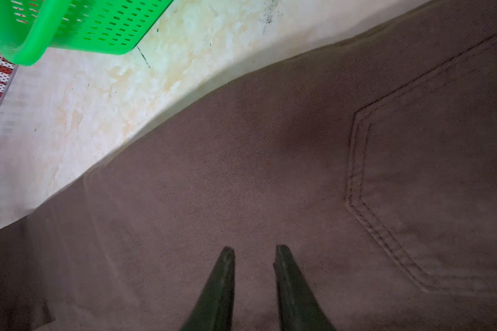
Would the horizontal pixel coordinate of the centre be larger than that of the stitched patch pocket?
no
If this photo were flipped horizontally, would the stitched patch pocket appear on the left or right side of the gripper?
left
